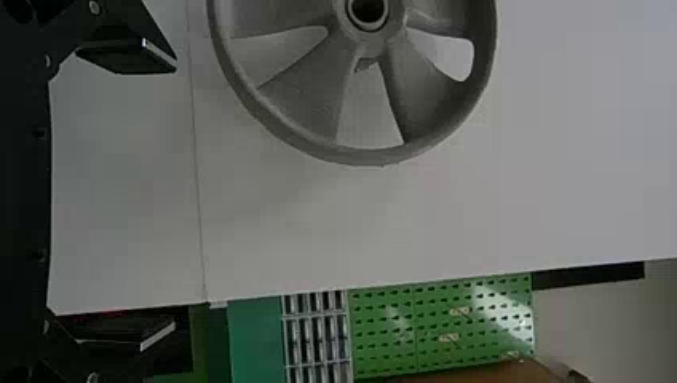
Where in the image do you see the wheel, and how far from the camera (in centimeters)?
(308, 102), 32.7 centimeters

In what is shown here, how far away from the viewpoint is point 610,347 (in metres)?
1.540

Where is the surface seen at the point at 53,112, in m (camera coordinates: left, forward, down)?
(0.335, 0.398, -0.096)

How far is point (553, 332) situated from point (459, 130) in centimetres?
149.1

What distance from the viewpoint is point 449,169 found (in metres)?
0.443

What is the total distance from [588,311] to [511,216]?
147.4cm

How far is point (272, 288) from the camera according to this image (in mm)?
423

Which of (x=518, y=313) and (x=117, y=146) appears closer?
(x=117, y=146)

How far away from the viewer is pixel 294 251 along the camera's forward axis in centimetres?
42.5

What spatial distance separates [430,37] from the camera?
43.7cm

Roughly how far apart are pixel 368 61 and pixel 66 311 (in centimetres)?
45.3

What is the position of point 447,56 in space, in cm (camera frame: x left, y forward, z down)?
(-13.8, 44.0, -17.7)

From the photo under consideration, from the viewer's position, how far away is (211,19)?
11.44 inches

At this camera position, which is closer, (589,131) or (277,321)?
(589,131)

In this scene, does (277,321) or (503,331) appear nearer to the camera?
(277,321)

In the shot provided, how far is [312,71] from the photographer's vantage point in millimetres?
324

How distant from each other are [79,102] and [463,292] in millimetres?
1331

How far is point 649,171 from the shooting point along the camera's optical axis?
0.471 meters
